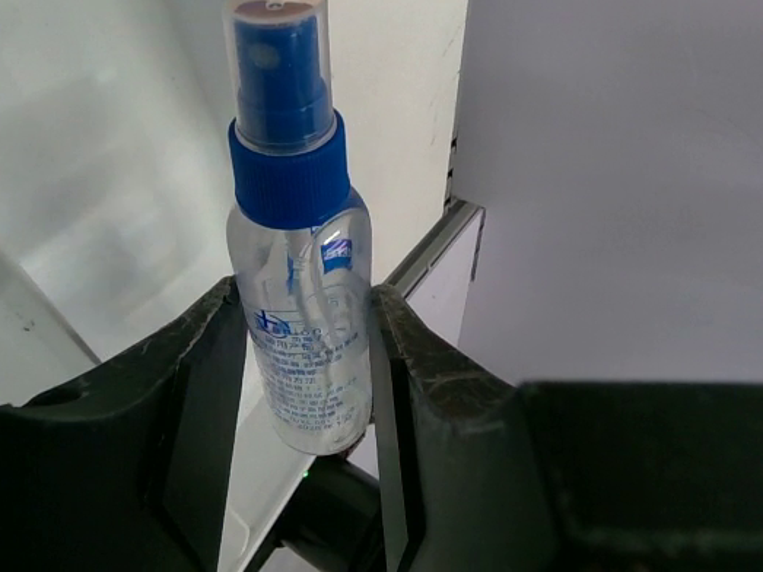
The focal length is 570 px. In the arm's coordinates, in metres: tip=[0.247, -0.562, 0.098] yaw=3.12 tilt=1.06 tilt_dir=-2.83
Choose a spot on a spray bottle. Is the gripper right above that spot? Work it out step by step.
Spray bottle: at (299, 232)
Going straight down, the gripper lands at: (129, 219)
Offset right in the image ≈ -0.017 m (as if seen from straight overhead; perspective puts the point's pixel right of the landing spot)
Offset up in the image ≈ 0.032 m (as if seen from straight overhead; perspective puts the point's pixel below the landing spot)
Image right, in the arm's axes = (cos(yaw), sin(yaw)) = (cos(3.12), sin(3.12)) = (-1.000, 0.022)
Image up, in the arm's axes = (-sin(yaw), cos(yaw)) = (-0.022, -1.000)
Move = offset right · image right + offset up · image up = -0.017 · (-1.000, 0.022) + 0.032 · (-0.022, -1.000) = (0.016, -0.032) m
New position = tip + move = (0.247, -0.562) + (0.016, -0.032) = (0.263, -0.594) m
Length of the move = √(0.016² + (-0.032)²) = 0.036 m
Lined up (within 0.02 m)? 0.036 ≥ 0.02, so no
